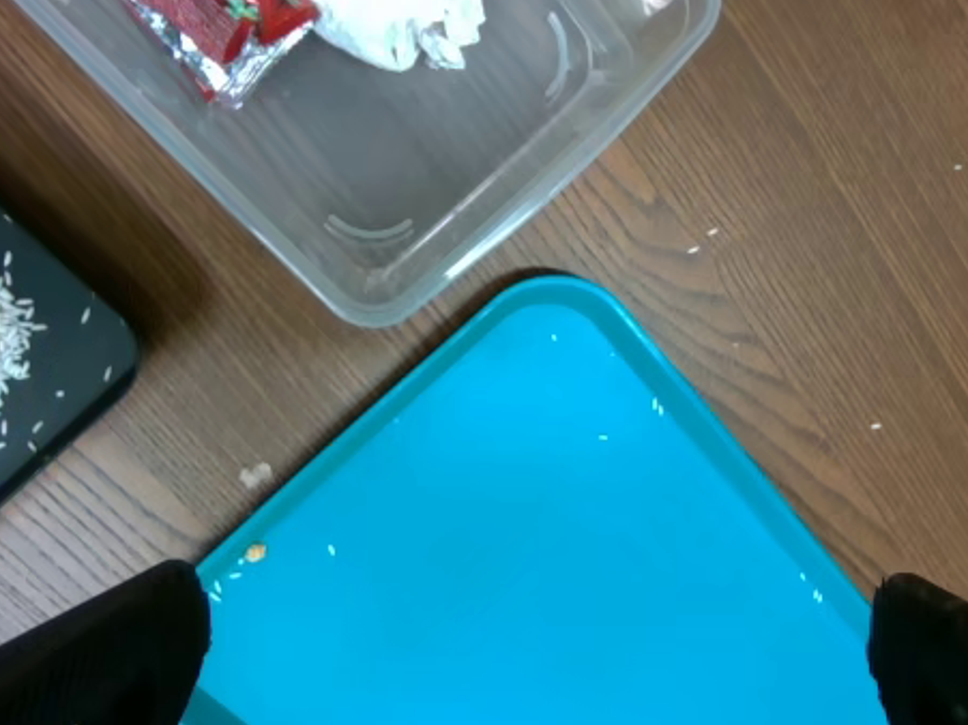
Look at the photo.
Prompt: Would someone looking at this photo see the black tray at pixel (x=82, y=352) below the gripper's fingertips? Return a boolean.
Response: False

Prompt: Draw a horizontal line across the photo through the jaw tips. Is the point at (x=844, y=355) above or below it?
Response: Above

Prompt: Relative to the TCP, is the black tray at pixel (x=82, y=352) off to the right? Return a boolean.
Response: False

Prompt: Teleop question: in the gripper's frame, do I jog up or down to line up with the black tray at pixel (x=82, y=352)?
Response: Down

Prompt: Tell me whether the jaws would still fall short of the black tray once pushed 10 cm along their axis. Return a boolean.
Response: True

